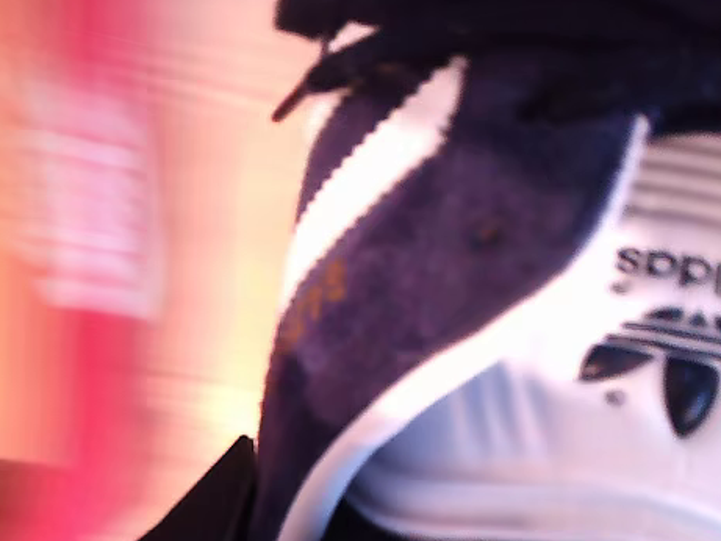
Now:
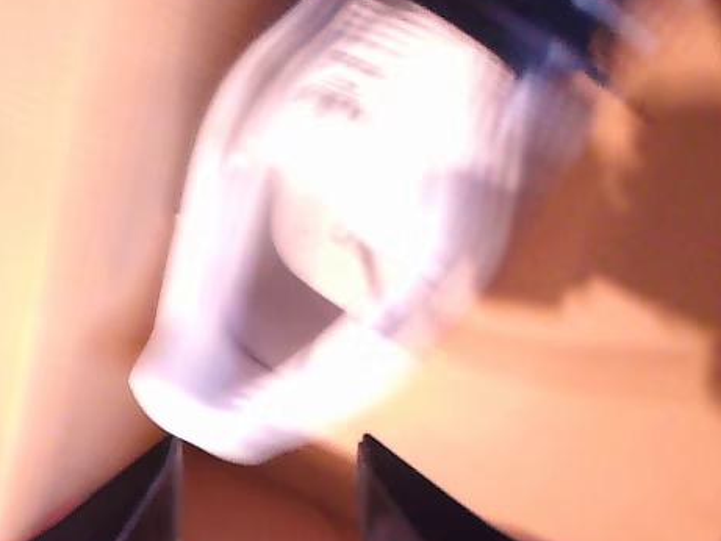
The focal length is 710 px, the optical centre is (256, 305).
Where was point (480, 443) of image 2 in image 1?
[0, 384]
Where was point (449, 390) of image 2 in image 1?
out of view
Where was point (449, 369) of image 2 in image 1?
out of view
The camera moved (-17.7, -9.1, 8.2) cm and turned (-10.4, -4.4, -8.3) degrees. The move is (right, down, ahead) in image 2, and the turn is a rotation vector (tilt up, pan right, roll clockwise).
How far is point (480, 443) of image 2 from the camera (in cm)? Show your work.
In image 1: (0, 384)
Lens distortion: small
Without the rotation = (0, 384) rotated by (10.4, 4.4, 8.3) degrees = (61, 222)
Disparity in x = 61 - 480 = -419 px
Pixels from centre = 61 - 256 = -195 px
Depth = (focal length × move right - pixels from centre × move ahead) / disparity = (710 × (-17.7) - (-195) × 8.2) / (-419) = (-12567 - (-1599)) / (-419) = -10968 / (-419) = 26.2 cm
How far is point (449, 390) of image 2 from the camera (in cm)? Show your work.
In image 1: out of view, so can't triangulate
Estimated depth ≈ 26.4 cm
